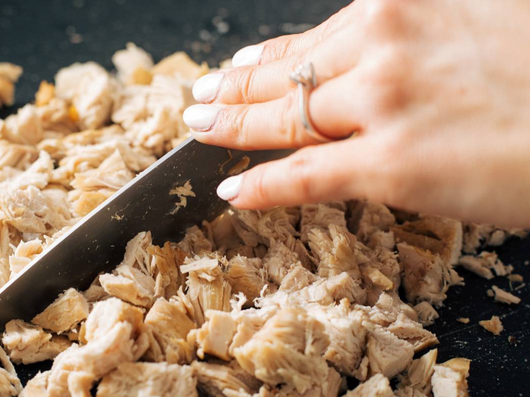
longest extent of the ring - 1 in
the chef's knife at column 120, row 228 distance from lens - 14 in
